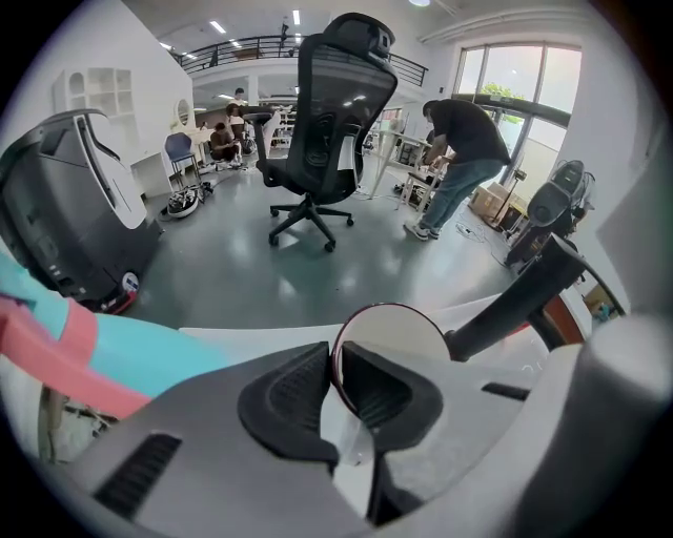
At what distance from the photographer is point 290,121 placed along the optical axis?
382.6cm

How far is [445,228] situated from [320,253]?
148.7 centimetres

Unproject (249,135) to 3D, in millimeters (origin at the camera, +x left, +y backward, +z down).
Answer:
(2515, -3580, -3894)

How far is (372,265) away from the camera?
3.284 feet

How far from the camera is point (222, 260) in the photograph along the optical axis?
34.79 inches

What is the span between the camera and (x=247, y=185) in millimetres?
1732

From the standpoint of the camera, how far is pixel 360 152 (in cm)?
76.7

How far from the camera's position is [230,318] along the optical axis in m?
0.658

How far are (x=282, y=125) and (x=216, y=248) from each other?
5137mm

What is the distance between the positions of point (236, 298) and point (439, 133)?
1.665 metres

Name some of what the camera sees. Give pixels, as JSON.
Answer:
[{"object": "disc", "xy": [391, 328]}]

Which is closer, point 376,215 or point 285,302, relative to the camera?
point 285,302

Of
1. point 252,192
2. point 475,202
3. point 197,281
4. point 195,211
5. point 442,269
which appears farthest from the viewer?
point 475,202

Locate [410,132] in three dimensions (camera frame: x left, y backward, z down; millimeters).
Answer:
(-2345, -3748, -4094)

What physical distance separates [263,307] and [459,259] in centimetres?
154.5

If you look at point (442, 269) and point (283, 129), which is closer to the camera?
point (442, 269)

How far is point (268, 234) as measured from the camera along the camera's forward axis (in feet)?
3.588

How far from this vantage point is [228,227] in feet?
3.642
